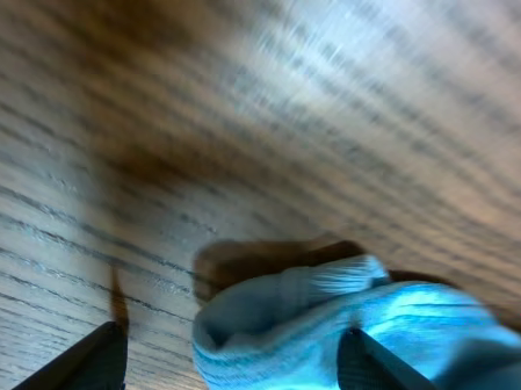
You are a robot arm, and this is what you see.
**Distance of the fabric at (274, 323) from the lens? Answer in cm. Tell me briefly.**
About 8.7 centimetres.

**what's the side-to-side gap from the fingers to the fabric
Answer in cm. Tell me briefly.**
1.0 centimetres to the right, more or less.

